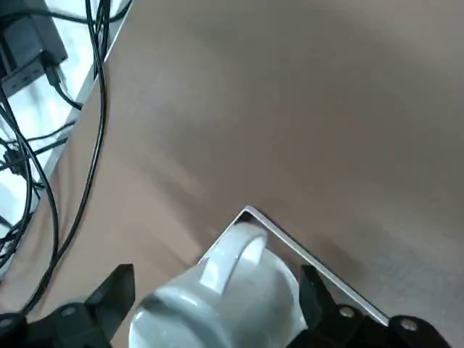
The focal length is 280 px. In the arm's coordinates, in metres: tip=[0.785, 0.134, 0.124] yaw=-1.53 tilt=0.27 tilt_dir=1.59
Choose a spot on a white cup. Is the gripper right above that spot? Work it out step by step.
White cup: pixel (231, 315)
Going straight down, the gripper lands at: (218, 269)
Error right in the image ≈ 0.012 m
Error up in the image ≈ -0.016 m
Image right, in the arm's axes = (cos(yaw), sin(yaw)) = (cos(-1.53), sin(-1.53)) = (0.041, -0.999)
Image up, in the arm's axes = (-sin(yaw), cos(yaw)) = (0.999, 0.041)
Move = error right × image right + error up × image up = 0.012 × (0.041, -0.999) + (-0.016) × (0.999, 0.041) = (-0.015, -0.013) m
Goal = tip + move = (0.785, 0.134) + (-0.015, -0.013) = (0.770, 0.121) m
Length of the move = √((-0.015)² + (-0.013)²) = 0.01985 m
Lined up (within 0.02 m)? 0.01985 < 0.02, so yes
